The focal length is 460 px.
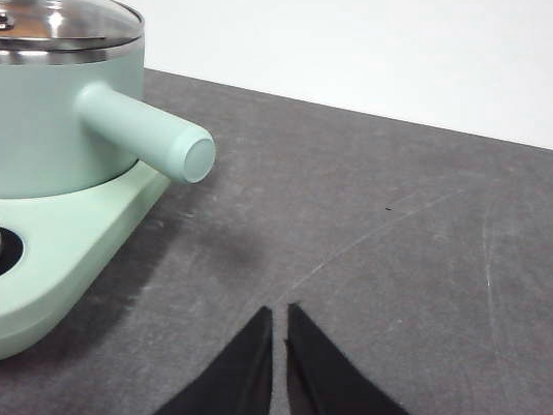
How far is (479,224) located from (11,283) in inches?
15.98

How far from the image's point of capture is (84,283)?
0.822ft

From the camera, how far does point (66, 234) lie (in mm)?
256

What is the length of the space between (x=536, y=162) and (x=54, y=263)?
62.7cm

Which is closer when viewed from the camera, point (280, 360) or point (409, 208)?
point (280, 360)

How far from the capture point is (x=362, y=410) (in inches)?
2.93

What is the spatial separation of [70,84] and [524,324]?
342 mm

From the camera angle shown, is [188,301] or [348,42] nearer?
[188,301]

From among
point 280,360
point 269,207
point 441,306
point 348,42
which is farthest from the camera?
point 348,42

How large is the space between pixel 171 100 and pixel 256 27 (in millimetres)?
170

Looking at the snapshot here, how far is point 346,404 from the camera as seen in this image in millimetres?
76

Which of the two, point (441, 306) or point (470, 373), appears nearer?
point (470, 373)

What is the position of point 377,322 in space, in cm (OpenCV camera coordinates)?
(6.9, 7.8, 31.7)

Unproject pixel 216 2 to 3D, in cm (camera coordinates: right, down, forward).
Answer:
(-8.5, -29.0, 66.4)

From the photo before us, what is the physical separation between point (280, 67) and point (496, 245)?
16.00 inches

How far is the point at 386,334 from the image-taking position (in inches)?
12.15

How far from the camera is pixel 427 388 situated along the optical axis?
0.907ft

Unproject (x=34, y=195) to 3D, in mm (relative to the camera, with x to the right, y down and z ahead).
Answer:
(-144, -7, 280)

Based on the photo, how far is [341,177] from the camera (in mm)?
503

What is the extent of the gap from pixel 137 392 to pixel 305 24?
21.84 inches

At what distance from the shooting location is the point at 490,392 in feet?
0.922

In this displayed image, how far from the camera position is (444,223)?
1.484ft

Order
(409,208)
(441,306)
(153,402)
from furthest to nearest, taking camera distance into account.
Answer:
1. (409,208)
2. (441,306)
3. (153,402)
